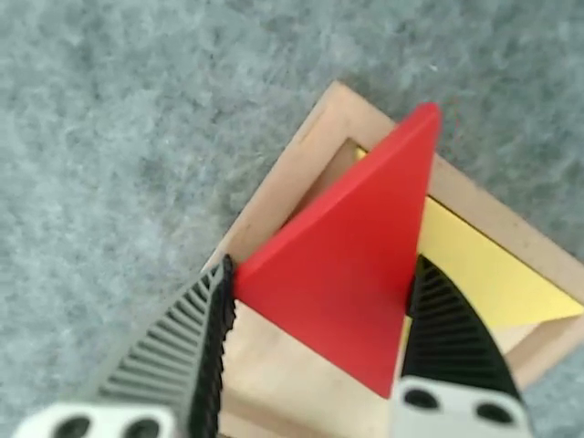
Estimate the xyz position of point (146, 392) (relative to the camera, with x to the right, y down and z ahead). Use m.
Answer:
(-0.025, 0.033, 0.076)

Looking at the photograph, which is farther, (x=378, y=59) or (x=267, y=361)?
(x=267, y=361)

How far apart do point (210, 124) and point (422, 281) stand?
0.07 metres

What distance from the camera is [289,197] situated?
0.11 m

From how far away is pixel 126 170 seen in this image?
0.10 metres

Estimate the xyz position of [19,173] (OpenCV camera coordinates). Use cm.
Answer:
(-6.7, -1.0, 10.6)

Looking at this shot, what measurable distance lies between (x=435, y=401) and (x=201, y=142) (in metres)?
0.07

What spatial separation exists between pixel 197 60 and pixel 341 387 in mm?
112

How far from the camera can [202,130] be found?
0.327ft

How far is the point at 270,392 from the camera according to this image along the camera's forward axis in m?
0.14

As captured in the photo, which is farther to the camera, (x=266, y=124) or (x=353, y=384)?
(x=353, y=384)

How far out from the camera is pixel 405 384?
7.4 cm

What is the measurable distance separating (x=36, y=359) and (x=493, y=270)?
142mm

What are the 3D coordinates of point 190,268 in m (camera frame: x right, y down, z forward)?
(-0.026, 0.015, 0.116)

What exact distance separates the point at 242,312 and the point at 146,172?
5.0 centimetres

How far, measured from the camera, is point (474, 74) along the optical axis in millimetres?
100

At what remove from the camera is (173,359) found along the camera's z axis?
0.08 metres

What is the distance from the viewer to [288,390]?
0.14m

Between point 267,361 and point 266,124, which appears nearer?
point 266,124

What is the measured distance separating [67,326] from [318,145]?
9.4 centimetres

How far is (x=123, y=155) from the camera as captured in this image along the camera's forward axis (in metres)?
0.10
